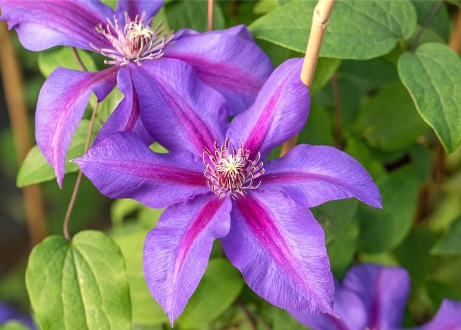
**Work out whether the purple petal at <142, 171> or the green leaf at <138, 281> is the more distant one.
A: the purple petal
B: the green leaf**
B

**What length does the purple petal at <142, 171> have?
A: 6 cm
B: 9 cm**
A

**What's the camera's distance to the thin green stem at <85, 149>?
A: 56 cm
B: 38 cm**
B

